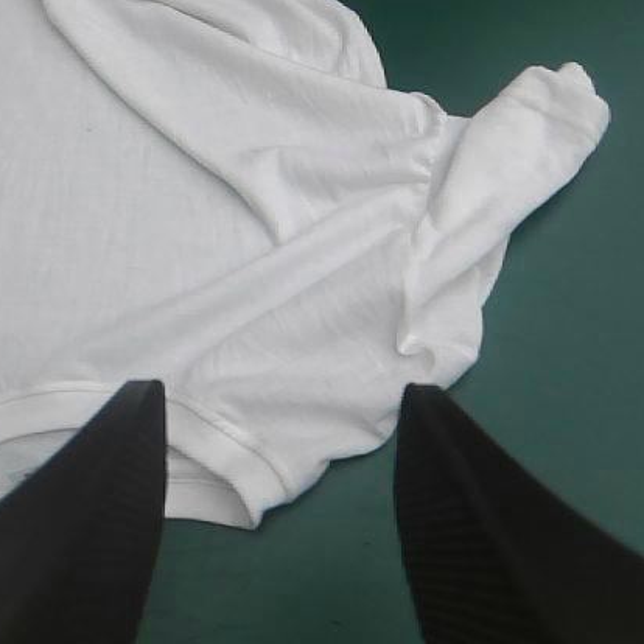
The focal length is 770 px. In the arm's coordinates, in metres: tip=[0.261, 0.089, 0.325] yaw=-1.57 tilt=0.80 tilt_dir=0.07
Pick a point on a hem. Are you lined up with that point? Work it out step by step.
Hem: at (229, 450)
Spot straight below the gripper: (309, 540)
Offset right in the picture ≈ -0.036 m
Offset up in the picture ≈ 0.036 m
Picture right, in the arm's axes = (cos(yaw), sin(yaw)) = (cos(-1.57), sin(-1.57)) = (0.001, -1.000)
Picture up, in the arm's axes = (-sin(yaw), cos(yaw)) = (1.000, 0.001)
Move = offset right × picture right + offset up × picture up = -0.036 × (0.001, -1.000) + 0.036 × (1.000, 0.001) = (0.036, 0.036) m
Goal = tip + move = (0.261, 0.089) + (0.036, 0.036) = (0.297, 0.125) m
Distance to move = √(0.036² + 0.036²) = 0.051 m
Lined up (within 0.02 m)? 0.051 ≥ 0.02, so no
